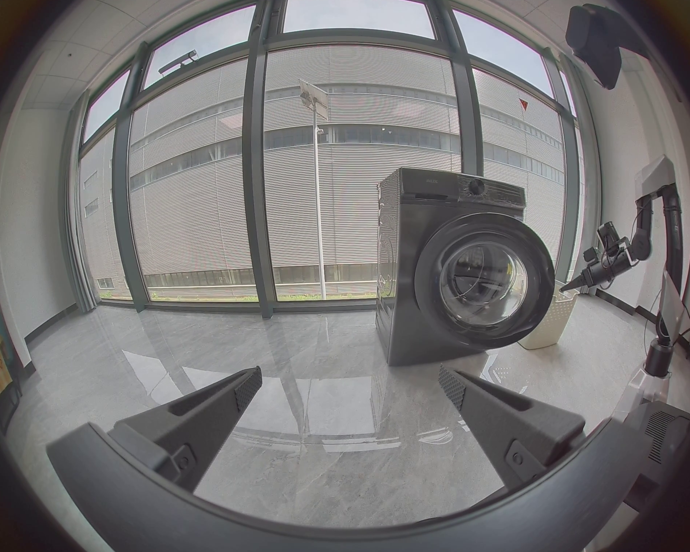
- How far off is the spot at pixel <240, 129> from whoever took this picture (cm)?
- Somewhere near 98.6cm.
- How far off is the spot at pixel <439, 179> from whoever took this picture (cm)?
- Somewhere near 55.3cm.
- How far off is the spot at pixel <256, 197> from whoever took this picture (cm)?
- Somewhere near 105.7cm.
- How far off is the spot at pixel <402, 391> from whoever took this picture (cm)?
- Somewhere near 69.0cm.
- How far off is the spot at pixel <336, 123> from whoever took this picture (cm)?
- Somewhere near 102.2cm.
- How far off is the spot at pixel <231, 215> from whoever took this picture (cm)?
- Somewhere near 118.2cm.
